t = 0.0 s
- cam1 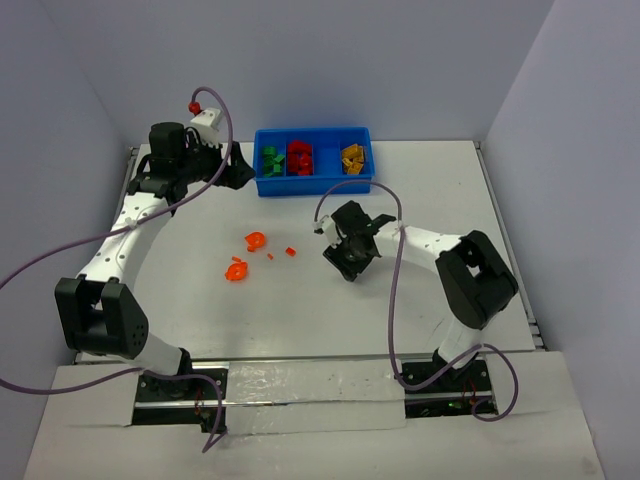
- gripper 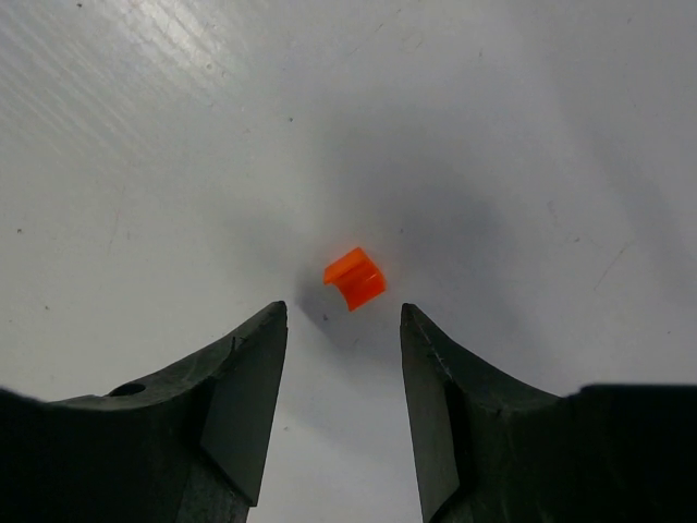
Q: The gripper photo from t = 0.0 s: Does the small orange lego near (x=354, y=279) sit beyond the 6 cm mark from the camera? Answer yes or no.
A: Yes.
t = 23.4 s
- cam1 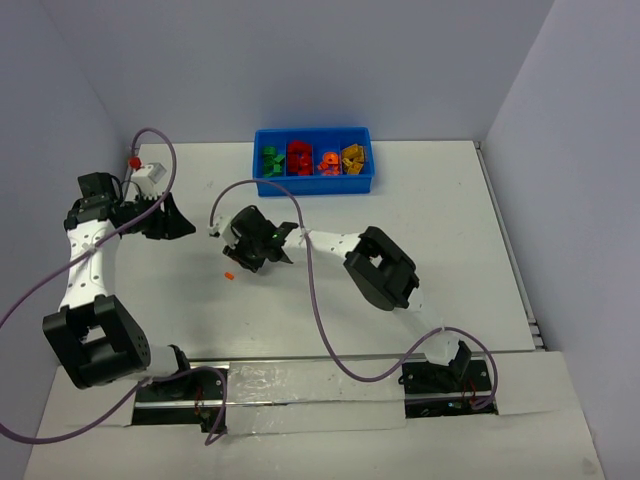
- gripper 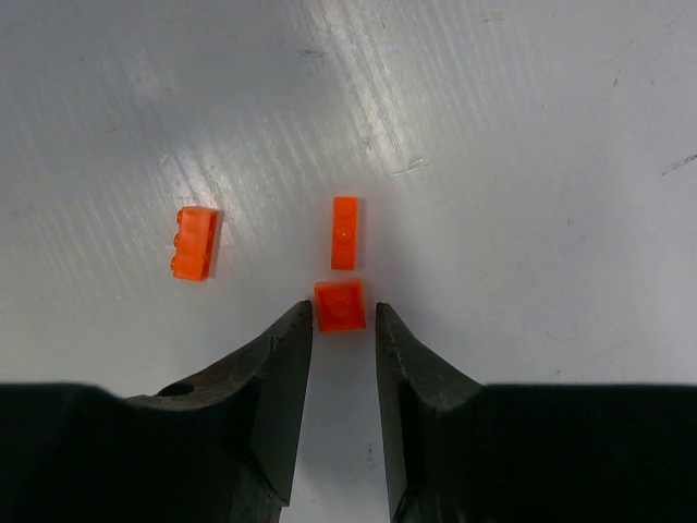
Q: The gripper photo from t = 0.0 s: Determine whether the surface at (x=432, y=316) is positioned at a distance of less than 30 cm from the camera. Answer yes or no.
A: Yes.
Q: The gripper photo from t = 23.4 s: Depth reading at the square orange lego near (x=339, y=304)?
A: Looks like 14.7 cm.
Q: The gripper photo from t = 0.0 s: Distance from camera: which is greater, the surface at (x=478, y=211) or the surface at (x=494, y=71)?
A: Farther: the surface at (x=478, y=211)
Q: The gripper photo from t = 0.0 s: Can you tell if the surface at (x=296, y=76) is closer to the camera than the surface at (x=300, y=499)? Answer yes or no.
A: Yes.
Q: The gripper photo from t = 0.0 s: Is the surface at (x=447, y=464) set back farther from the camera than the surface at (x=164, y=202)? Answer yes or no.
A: No.
